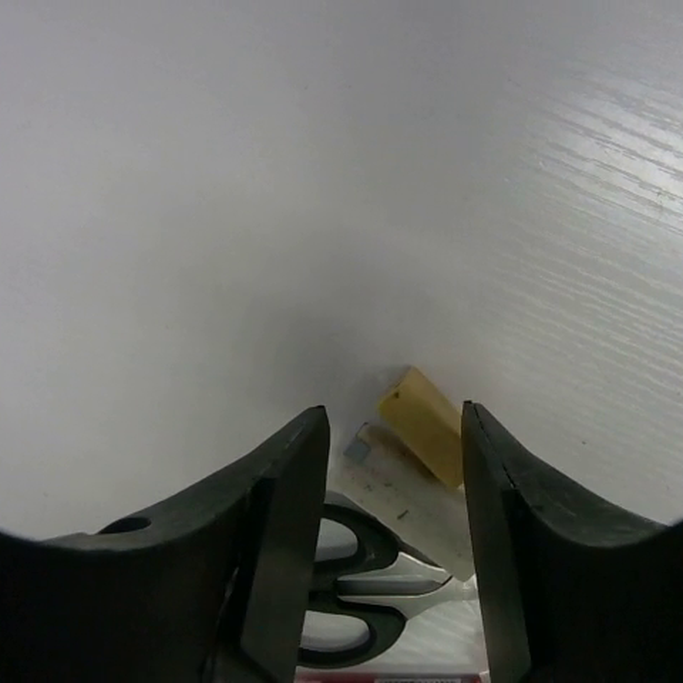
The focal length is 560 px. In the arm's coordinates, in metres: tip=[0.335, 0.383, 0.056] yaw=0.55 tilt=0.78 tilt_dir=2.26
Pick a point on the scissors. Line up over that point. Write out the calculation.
Scissors: pixel (380, 586)
Going straight down, the gripper lands at: (401, 408)
Error right in the picture: about -0.010 m
Error up in the picture: about -0.062 m
Picture right, in the arm's axes = (cos(yaw), sin(yaw)) = (cos(0.55), sin(0.55)) = (0.853, 0.523)
Picture up, in the arm's axes = (-sin(yaw), cos(yaw)) = (-0.523, 0.853)
Move = error right * picture right + error up * picture up = -0.010 * (0.853, 0.523) + (-0.062) * (-0.523, 0.853) = (0.024, -0.058) m
New position = tip + move = (0.335, 0.383) + (0.024, -0.058) = (0.359, 0.325) m
Distance to move = sqrt(0.024^2 + (-0.058)^2) = 0.063 m
Lined up before the move (within 0.02 m)? 0.063 >= 0.02, so no
